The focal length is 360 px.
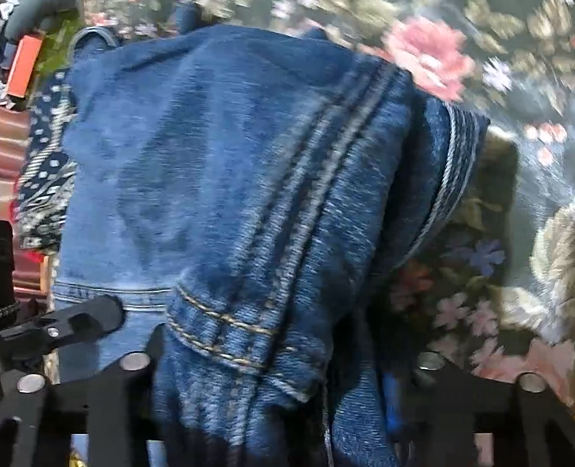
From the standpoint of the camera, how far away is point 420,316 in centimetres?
13.8

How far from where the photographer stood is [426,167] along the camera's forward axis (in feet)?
0.31

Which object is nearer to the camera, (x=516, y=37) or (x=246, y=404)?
(x=246, y=404)

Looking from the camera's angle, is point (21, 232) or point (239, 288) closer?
point (239, 288)

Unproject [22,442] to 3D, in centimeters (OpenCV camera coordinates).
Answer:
(-5.3, 4.5, 4.9)

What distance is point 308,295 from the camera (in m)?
0.08

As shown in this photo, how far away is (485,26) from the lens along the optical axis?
12.2 centimetres

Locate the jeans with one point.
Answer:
[230,170]

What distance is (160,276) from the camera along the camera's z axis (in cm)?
13.0

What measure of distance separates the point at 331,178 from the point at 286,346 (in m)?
0.04

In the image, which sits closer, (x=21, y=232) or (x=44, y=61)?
(x=21, y=232)

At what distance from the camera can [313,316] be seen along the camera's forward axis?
0.08 meters

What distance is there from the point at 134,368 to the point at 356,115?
0.08 metres

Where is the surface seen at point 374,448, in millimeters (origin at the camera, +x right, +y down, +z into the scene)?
(22, 54, 76)

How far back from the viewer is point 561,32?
0.10m

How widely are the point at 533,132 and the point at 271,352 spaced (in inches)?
4.81

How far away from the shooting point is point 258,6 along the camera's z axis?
0.621 ft

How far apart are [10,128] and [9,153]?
132 mm
